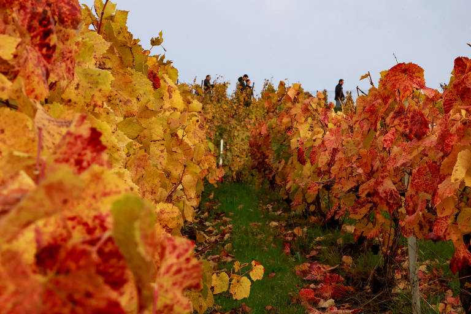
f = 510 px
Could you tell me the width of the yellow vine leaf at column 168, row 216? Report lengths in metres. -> Around 0.09 m
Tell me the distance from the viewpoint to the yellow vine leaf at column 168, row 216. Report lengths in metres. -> Around 1.48 m
